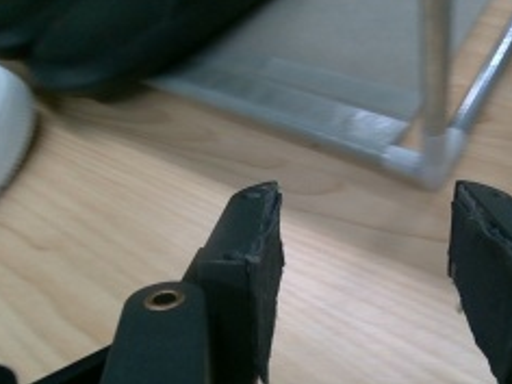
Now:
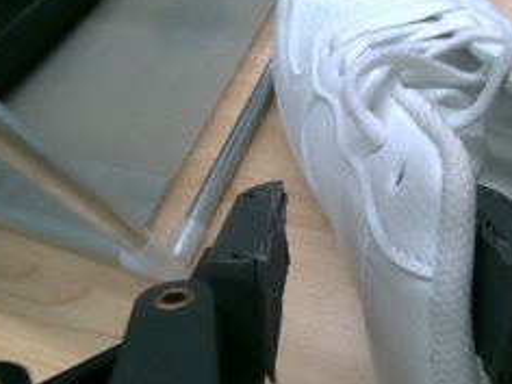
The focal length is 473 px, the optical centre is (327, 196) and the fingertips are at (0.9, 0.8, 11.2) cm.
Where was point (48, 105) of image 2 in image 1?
[291, 27]
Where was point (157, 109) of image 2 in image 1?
[402, 37]
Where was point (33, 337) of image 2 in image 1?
[289, 219]
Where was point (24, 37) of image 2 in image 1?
out of view
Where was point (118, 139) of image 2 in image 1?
[365, 59]
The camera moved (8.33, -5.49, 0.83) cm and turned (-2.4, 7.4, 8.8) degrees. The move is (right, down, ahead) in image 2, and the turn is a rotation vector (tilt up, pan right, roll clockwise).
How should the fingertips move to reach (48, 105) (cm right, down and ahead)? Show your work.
Match in image 1: (291, 27)
Lens distortion: small
Corrected for the turn = (291, 27) rotated by (2.4, -7.4, -8.8) degrees = (199, 13)
Shift in x = 199 - 48 = 151 px
Pixels from centre = 199 - 327 = -128 px
Depth = (focal length * move right - pixels from centre * move ahead) / shift = (473 * 8.33 - (-128) * 0.83) / 151 = (3940.09 - (-106.24)) / 151 = 4046.33 / 151 = 26.8 cm
Right of the camera ~ -16.0 cm
Down from the camera ~ -5.2 cm
From the fingertips = (right, down, depth) - fingertips = (-16.0, -5.2, 26.8) - (0.9, 0.8, 11.2) = (-16.9, -6.0, 15.6) cm
If I closed now, would that point be between the fingertips? no
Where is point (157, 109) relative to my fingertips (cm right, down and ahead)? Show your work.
Match in image 1: (402, 37)
Lens distortion: small
Corrected for the turn = (402, 37) rotated by (2.4, -7.4, -8.8) degrees = (314, 11)
Shift in x = 314 - 157 = 157 px
Pixels from centre = 314 - 327 = -13 px
Depth = (focal length * move right - pixels from centre * move ahead) / shift = (473 * 8.33 - (-13) * 0.83) / 157 = (3940.09 - (-10.79)) / 157 = 3950.88 / 157 = 25.2 cm
Right of the camera = (x - centre x) * depth / focal length = (157 - 327) * 25.2 / 473 = -9.1 cm
Down from the camera = (y - centre y) * depth / focal length = (109 - 196) * 25.2 / 473 = -4.6 cm
From the fingertips = (right, down, depth) - fingertips = (-9.1, -4.6, 25.2) - (0.9, 0.8, 11.2) = (-10.0, -5.4, 14.0) cm
If I closed now, would that point be between the fingertips? no
